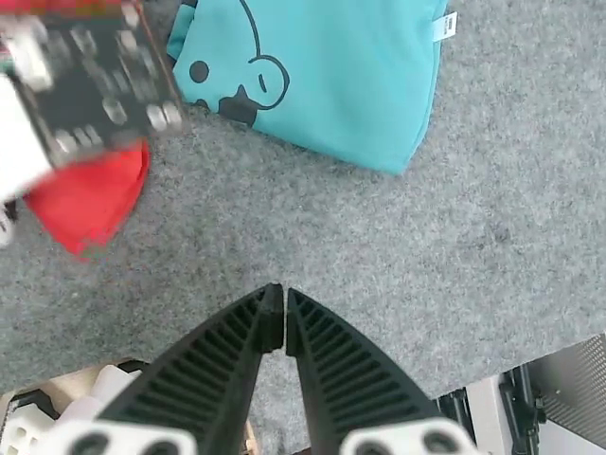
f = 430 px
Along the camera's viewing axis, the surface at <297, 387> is 27 centimetres out.
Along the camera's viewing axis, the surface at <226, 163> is 25 centimetres out.
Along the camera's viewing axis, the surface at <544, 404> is 87 centimetres out.
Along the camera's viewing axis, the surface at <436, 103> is 29 centimetres out.
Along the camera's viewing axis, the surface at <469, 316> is 31 centimetres out.
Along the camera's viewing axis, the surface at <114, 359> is 24 centimetres out.
